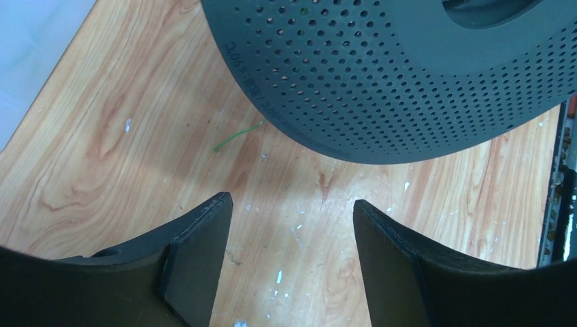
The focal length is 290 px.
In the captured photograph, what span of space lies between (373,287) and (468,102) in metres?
0.090

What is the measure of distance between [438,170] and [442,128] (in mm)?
127

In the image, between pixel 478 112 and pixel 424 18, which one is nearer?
pixel 424 18

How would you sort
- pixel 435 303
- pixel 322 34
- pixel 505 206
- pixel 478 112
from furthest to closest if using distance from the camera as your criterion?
pixel 505 206
pixel 478 112
pixel 322 34
pixel 435 303

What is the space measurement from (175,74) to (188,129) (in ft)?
0.146

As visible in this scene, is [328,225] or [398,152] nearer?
[398,152]

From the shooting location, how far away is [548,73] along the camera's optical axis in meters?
0.127

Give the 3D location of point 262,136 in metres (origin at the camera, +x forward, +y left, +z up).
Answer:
(0.226, 0.024, 0.023)

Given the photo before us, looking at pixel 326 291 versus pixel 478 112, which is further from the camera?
pixel 326 291

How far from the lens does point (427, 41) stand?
99 mm

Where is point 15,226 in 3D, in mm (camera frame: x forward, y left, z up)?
(182, 175, -38)

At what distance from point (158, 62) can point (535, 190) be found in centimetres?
34.5

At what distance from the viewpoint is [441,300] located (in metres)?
0.061

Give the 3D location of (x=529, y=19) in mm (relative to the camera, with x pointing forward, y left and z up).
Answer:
(104, -85, 53)

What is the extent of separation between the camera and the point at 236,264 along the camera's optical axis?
0.672 ft

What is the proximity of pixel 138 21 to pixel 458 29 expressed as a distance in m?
0.224

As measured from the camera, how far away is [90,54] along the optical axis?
0.211 meters

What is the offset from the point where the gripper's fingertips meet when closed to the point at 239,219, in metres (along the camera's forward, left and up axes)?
(0.062, 0.038, -0.020)

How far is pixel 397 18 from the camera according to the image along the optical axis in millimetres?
88

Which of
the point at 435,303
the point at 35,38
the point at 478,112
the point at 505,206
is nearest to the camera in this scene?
the point at 435,303

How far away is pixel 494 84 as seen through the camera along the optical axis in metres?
0.125

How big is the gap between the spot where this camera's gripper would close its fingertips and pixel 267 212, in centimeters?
7.1

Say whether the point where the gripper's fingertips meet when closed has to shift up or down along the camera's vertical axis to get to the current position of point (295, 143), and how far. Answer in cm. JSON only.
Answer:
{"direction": "up", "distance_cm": 3.6}

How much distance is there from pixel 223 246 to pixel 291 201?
90mm

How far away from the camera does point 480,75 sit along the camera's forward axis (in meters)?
0.119

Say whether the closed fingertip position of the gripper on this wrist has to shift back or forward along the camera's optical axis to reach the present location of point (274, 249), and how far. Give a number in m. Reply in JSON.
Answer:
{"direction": "forward", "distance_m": 0.062}

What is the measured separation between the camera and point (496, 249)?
9.80 inches
